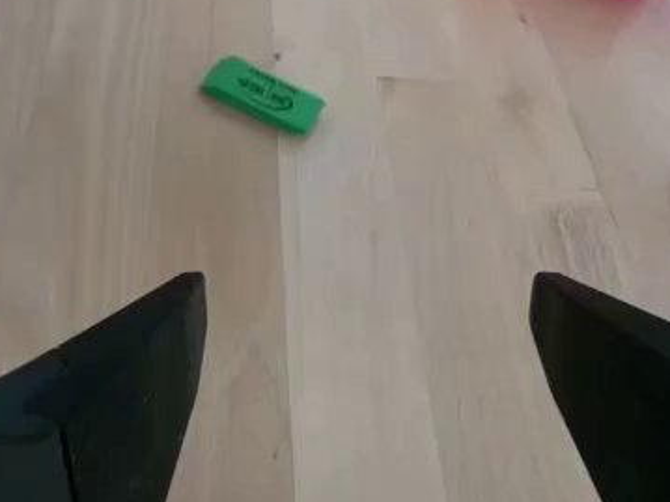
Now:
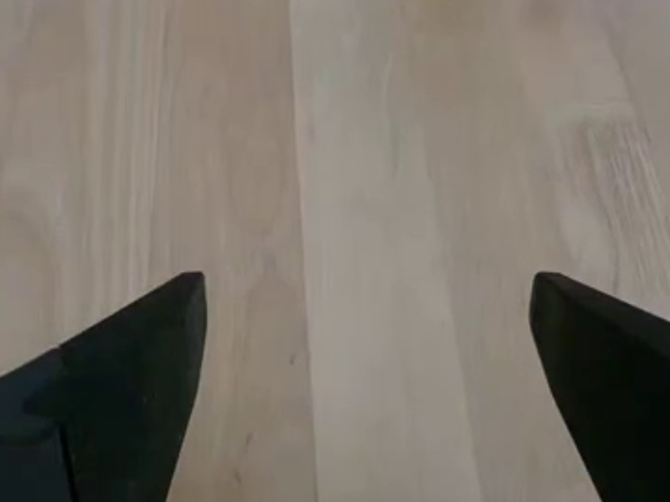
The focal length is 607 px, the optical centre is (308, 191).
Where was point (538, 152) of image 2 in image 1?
[512, 239]
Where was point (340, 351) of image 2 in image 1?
[322, 442]
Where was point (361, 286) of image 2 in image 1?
[342, 376]
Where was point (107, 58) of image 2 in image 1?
[101, 153]
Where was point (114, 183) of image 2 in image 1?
[105, 275]
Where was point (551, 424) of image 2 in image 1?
out of view
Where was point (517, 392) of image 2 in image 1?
[495, 482]
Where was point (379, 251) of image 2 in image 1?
[360, 340]
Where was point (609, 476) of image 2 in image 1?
on the gripper
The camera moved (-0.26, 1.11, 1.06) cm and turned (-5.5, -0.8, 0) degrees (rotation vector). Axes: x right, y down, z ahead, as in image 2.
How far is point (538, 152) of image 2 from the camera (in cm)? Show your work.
Same point in image 1: (512, 239)
Lens distortion: small
With the camera's turn undone = (512, 239) rotated by (5.5, 0.8, 0) degrees = (521, 181)
Parallax in y = 181 − 152 = 29 px
Pixels from centre = 181 − 191 = -10 px
Depth = (focal length × move down − pixels from centre × move ahead) / parallax = (607 × 1.11 − (-10) × 1.06) / 29 = (673.77 − (-10.6)) / 29 = 684.37 / 29 = 23.6 cm
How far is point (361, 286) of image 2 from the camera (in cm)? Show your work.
Same point in image 1: (342, 376)
Lens distortion: small
With the camera's turn undone = (342, 376) rotated by (5.5, 0.8, 0) degrees = (350, 314)
Parallax in y = 314 − 286 = 28 px
Pixels from centre = 314 − 191 = 123 px
Depth = (focal length × move down − pixels from centre × move ahead) / parallax = (607 × 1.11 − 123 × 1.06) / 28 = (673.77 − 130.38) / 28 = 543.39 / 28 = 19.4 cm
